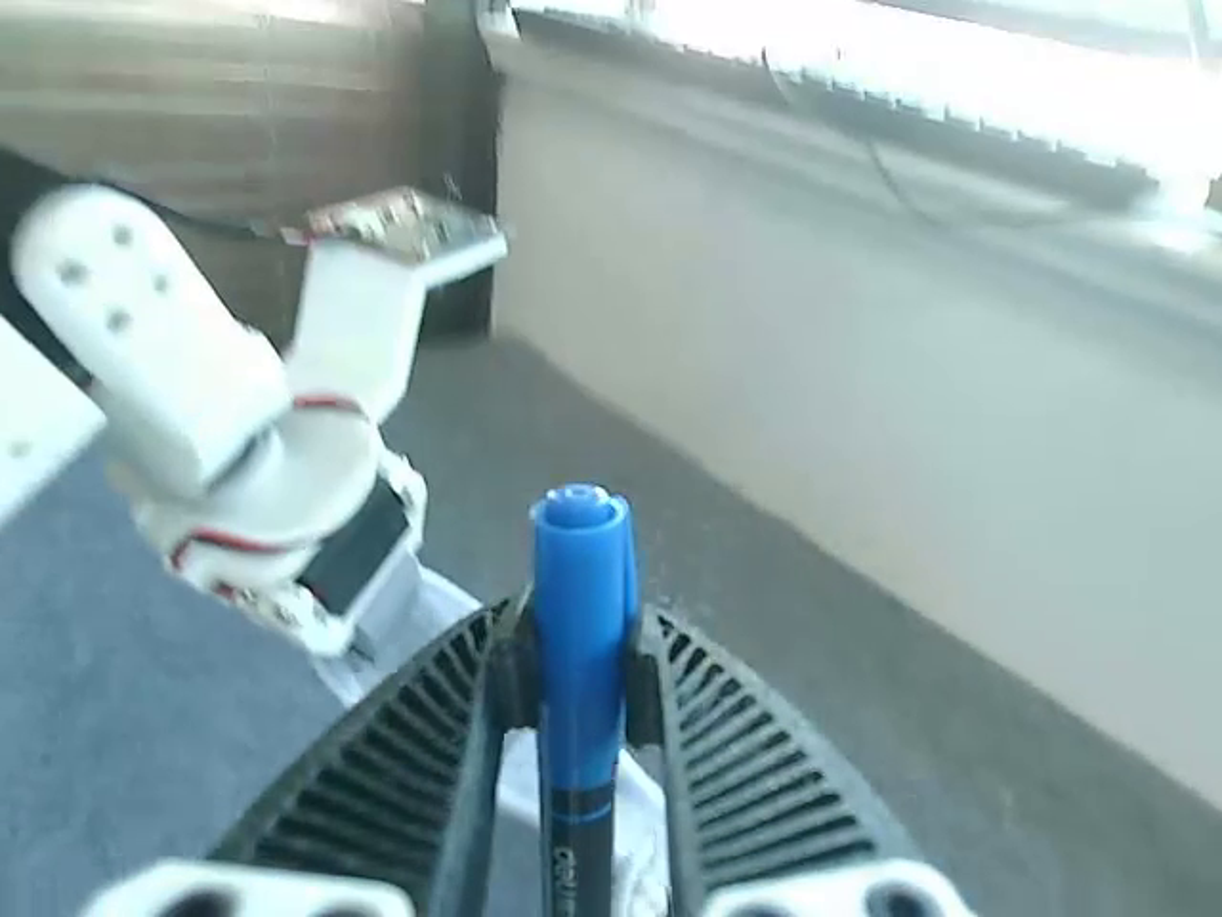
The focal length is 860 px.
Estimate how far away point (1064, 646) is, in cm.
51.2
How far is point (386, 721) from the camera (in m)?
0.100
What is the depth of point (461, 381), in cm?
75.4
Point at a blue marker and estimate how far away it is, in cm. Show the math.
Location: (583, 600)
Edges: (543, 701), (623, 700)
Apparent size = √((623 − 543)² + (701 − 700)²) = 80 px
Physical size ≈ 1.2 cm
Distance from the camera = focal length × physical size ÷ apparent size = 860 × 1.2 ÷ 80 = 12.9 cm
